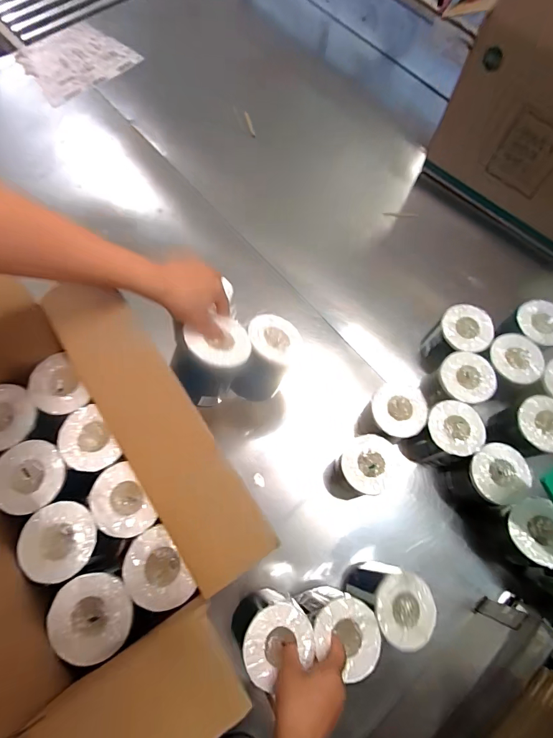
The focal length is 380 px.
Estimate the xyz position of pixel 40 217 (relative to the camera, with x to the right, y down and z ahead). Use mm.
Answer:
(-216, -139, 347)

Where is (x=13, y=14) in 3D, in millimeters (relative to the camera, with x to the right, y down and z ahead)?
(-1016, -1367, 1468)

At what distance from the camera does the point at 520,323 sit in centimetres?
71.0

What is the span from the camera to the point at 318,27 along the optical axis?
118.3cm

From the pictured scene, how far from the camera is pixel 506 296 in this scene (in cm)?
92.8

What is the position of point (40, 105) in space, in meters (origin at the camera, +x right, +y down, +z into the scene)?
(-0.636, -0.712, 1.026)

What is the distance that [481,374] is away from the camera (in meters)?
0.653

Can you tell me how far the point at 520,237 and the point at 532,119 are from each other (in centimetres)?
25.4

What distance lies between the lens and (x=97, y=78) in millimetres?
1033

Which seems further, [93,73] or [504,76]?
[93,73]

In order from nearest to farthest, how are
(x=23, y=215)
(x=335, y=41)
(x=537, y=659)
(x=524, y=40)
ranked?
(x=23, y=215) → (x=537, y=659) → (x=524, y=40) → (x=335, y=41)

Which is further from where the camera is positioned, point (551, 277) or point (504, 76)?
point (551, 277)

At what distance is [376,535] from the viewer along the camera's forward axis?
2.378ft

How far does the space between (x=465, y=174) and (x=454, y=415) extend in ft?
1.937

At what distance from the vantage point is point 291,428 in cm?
84.0

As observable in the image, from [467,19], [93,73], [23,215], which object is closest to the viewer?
[23,215]

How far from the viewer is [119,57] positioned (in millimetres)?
1059

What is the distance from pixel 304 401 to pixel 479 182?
0.635m

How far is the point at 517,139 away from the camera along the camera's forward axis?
2.414 feet

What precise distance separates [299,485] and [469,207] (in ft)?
2.503

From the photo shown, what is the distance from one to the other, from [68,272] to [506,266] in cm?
94.3

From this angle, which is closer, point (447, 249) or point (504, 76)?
point (504, 76)

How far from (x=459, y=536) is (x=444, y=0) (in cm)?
99.7
